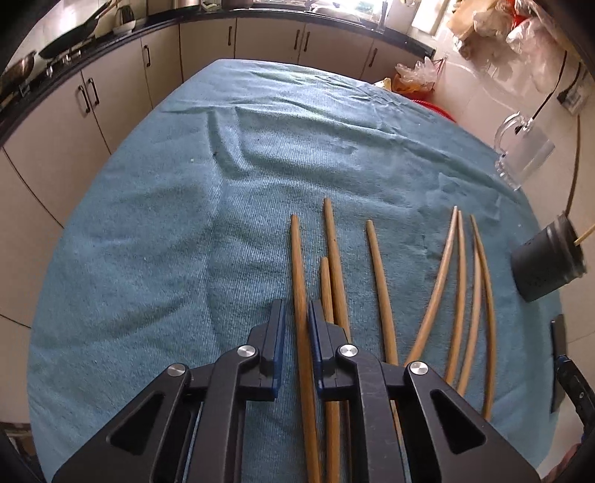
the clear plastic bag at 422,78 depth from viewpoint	29.0 inches
